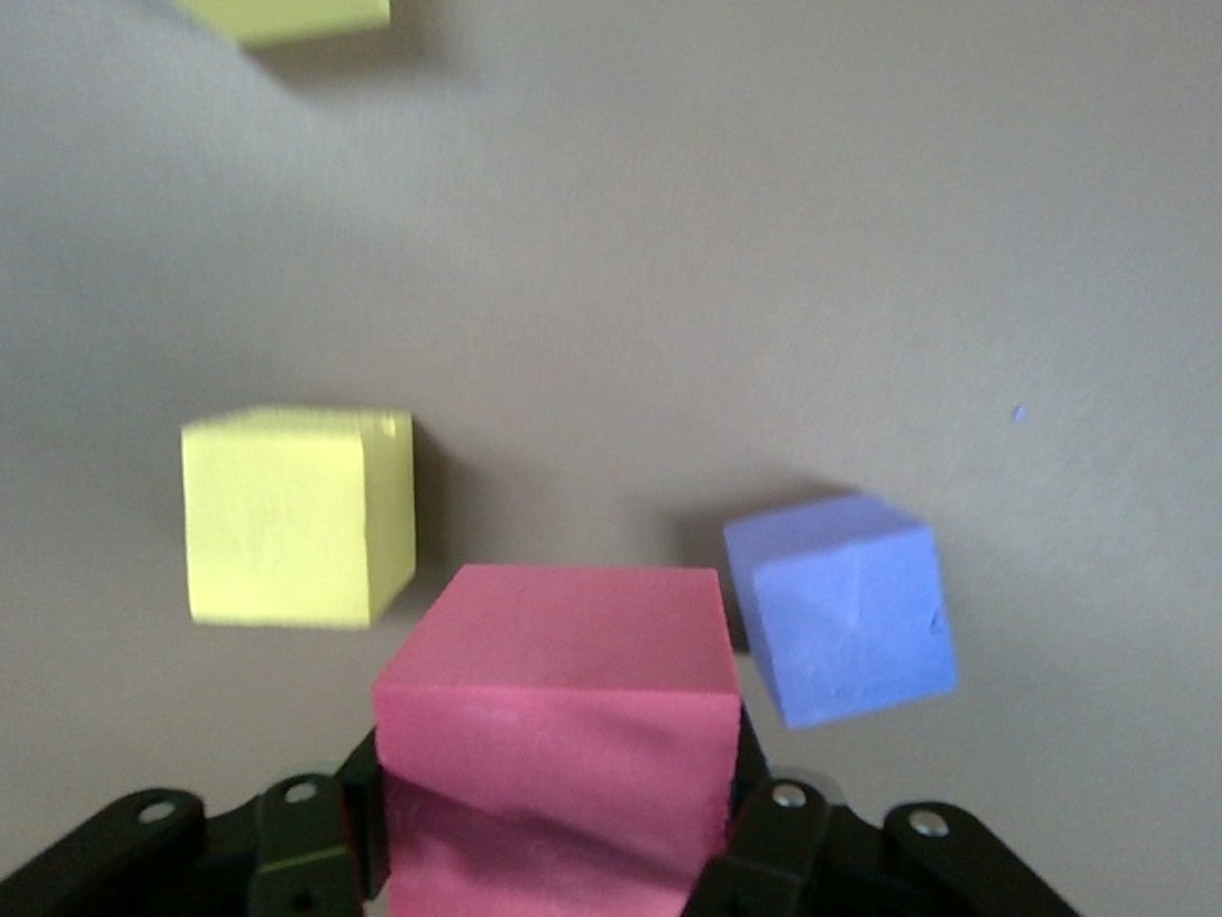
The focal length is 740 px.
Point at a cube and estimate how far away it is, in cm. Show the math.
Location: (837, 581)
Endpoints: (820, 503), (870, 711)
Size in pixels = √((870 - 820)² + (711 - 503)²) = 214 px
True size ≈ 7.6 cm
Distance from the camera = focal length × true size / size in pixels = 740 × 7.6 / 214 = 26.3 cm
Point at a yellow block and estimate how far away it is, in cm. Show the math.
Location: (298, 491)
Endpoints: (186, 517), (413, 517)
Size in pixels = 413 - 186 = 227 px
True size ≈ 7.6 cm
Distance from the camera = focal length × true size / size in pixels = 740 × 7.6 / 227 = 24.8 cm
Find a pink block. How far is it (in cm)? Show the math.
Location: (558, 702)
Endpoints: (379, 741), (736, 741)
Size in pixels = 736 - 379 = 357 px
True size ≈ 5.8 cm
Distance from the camera = focal length × true size / size in pixels = 740 × 5.8 / 357 = 12.0 cm
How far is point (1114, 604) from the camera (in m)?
0.302
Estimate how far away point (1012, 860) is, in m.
0.098
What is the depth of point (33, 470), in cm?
29.1
